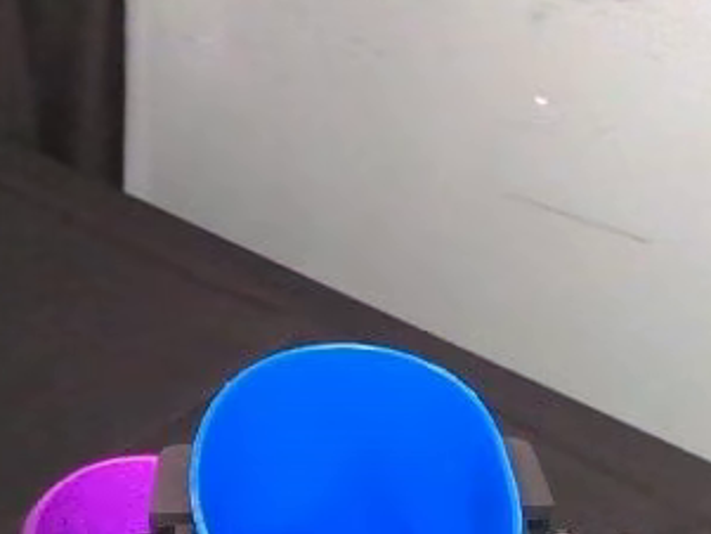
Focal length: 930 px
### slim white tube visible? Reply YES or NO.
NO

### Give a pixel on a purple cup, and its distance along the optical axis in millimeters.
(95, 502), 302 mm

